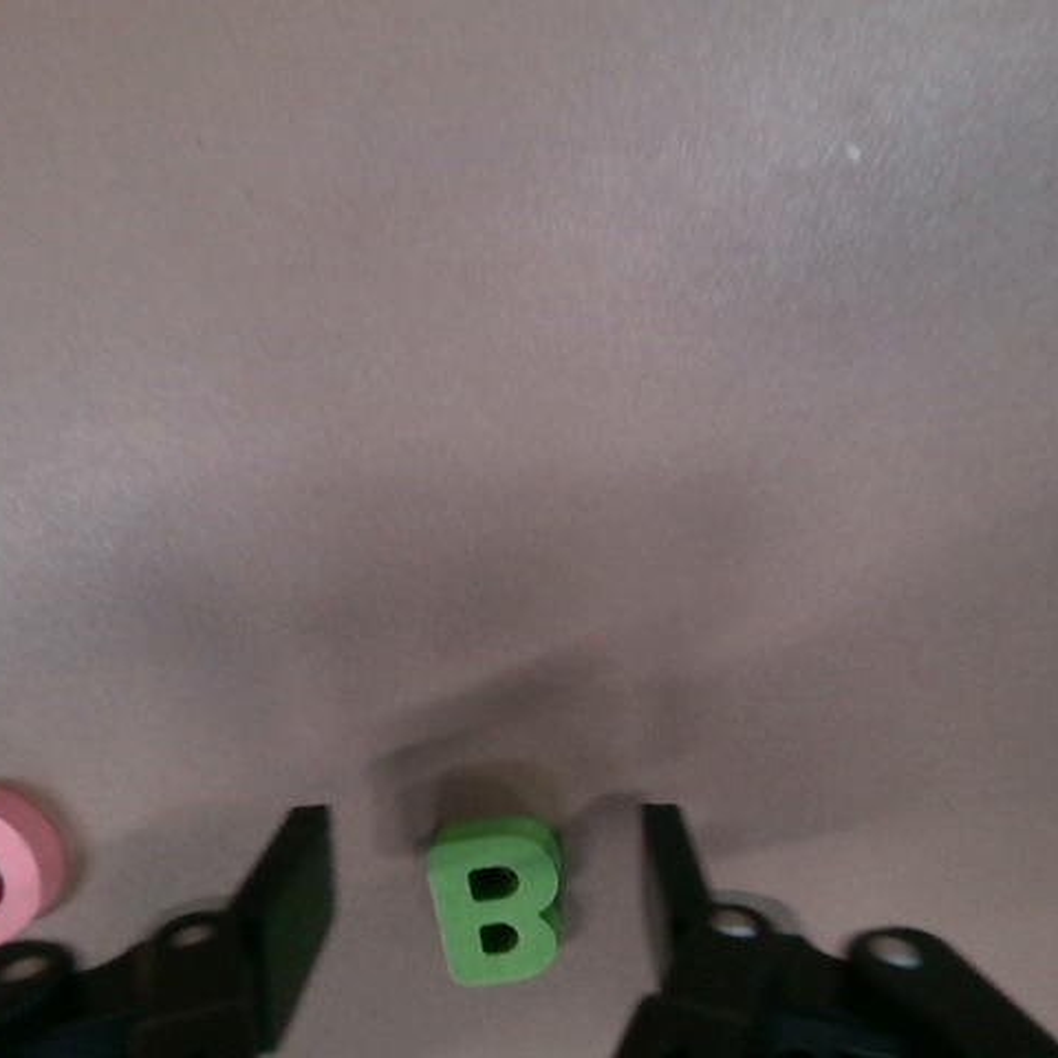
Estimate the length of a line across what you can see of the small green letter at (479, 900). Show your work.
True span ≈ 2.3 cm
Edges: (433, 900), (554, 900)
Span in pixels = 554 - 433 = 121 px
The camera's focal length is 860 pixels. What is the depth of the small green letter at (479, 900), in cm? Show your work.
Depth = focal length × true span / span in pixels = 860 × 2.3 / 121 = 16.3 cm
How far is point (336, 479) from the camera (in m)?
0.156
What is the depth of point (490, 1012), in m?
0.174
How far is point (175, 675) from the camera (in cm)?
16.4
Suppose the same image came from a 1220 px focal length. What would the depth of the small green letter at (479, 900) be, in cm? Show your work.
Depth = focal length × true span / span in pixels = 1220 × 2.3 / 121 = 23.2 cm
